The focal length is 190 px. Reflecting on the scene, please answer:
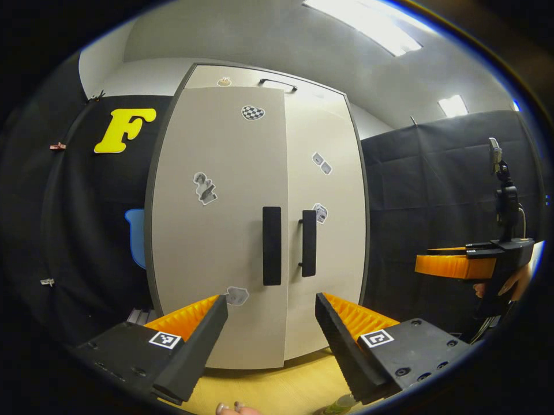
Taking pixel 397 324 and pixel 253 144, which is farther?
pixel 253 144

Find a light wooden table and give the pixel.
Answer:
[270, 392]

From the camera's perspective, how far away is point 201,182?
9.51 inches

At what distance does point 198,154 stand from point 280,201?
143mm

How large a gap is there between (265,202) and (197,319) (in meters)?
0.191

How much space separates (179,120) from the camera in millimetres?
240

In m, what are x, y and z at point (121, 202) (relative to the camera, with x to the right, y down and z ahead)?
(-0.636, -0.027, 0.561)

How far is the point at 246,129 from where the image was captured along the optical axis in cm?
25.8

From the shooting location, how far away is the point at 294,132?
0.425m

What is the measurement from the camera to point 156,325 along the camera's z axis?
0.070 meters

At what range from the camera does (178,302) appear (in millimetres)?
219

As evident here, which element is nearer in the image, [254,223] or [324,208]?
[254,223]

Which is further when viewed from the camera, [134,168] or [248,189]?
[134,168]

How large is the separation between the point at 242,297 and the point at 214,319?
0.145 metres

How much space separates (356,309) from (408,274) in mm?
1160

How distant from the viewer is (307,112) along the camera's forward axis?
454 millimetres

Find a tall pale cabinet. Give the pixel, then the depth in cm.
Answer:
(253, 219), 25.1 cm

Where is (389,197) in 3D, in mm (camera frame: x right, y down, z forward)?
(767, -81, 1089)

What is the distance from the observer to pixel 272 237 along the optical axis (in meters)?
0.239
